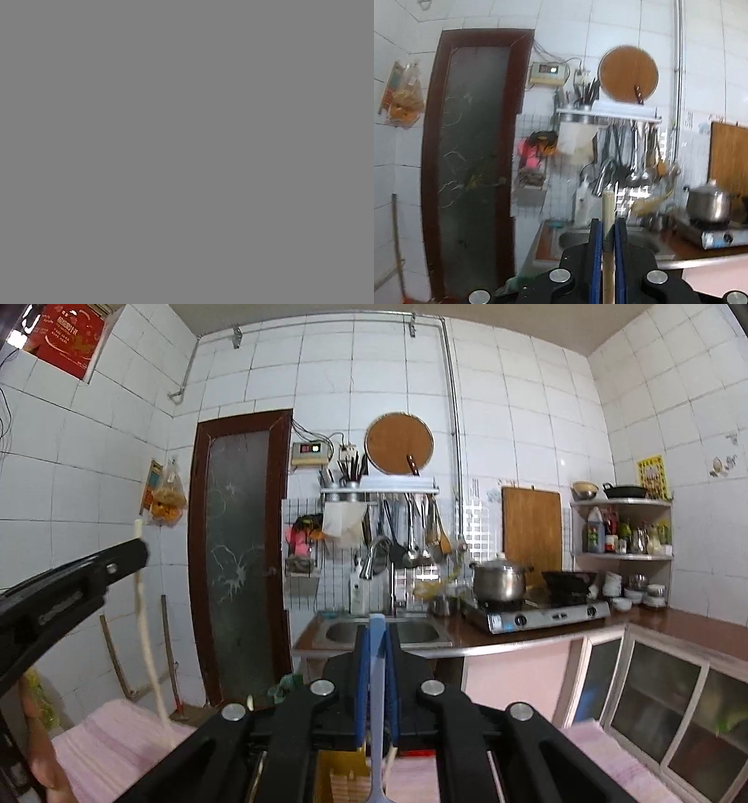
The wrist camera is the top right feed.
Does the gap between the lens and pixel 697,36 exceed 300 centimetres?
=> no
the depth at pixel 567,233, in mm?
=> 1232 millimetres
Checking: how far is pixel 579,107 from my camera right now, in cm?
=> 138.4 centimetres
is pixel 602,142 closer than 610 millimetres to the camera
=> no
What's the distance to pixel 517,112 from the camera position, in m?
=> 1.479 metres
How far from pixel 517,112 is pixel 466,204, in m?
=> 0.635 metres
